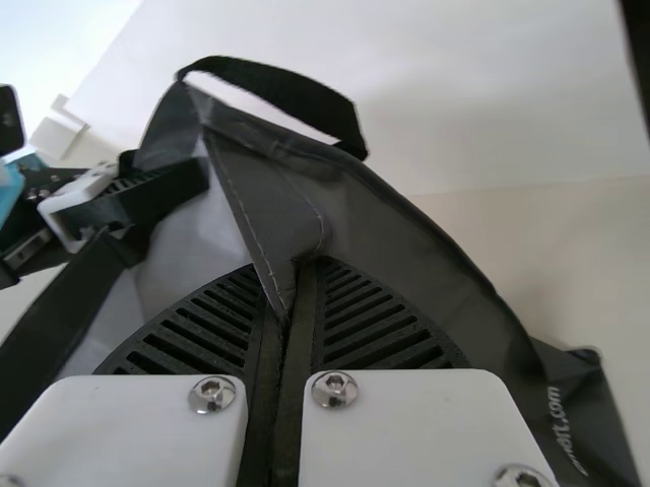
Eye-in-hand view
The z-distance from the camera to the spot at [19, 57] is 0.62 meters.
Between the spot at [98, 63] and the spot at [536, 89], the one closer to the camera is the spot at [536, 89].
The z-distance from the camera to the spot at [624, 38] is 0.27 meters.
In this image, the depth of the spot at [478, 54] is roughly 0.33 meters.
Measured from the camera, the spot at [315, 21] is 0.36 meters away.
